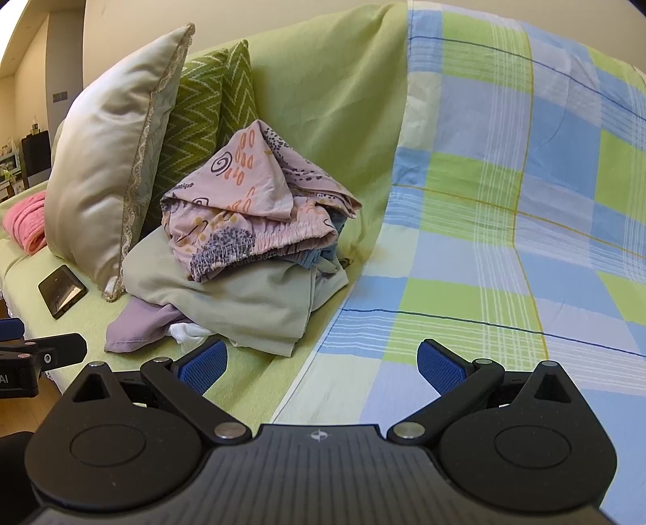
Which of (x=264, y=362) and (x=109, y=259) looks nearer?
(x=264, y=362)

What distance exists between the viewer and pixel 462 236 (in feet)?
1.555

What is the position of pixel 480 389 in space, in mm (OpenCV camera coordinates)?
(44, 31, 71)

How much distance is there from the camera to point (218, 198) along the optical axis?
0.341 metres

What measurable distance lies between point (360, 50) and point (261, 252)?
1.609ft

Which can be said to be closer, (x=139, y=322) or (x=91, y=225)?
(x=139, y=322)

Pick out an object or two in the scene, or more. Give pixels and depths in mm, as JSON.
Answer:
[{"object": "beige-grey garment", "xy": [242, 295], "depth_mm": 295}, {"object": "checked blanket", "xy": [505, 225], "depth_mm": 457}, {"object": "crumpled pink patterned garment", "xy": [259, 201], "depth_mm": 313}]

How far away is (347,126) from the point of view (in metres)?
0.566

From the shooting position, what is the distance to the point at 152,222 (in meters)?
0.482

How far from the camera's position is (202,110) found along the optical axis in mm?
482

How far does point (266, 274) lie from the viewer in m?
0.298

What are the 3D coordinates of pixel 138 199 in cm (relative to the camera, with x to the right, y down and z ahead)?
(-29.0, -12.1, 40.4)

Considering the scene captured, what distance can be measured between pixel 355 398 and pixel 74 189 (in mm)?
491

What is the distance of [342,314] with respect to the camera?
33.6 cm

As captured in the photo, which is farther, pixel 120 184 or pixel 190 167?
pixel 190 167

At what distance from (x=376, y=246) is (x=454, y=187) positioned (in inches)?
7.19

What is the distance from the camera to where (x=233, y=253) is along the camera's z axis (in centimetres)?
29.2

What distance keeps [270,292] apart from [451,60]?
1.630ft
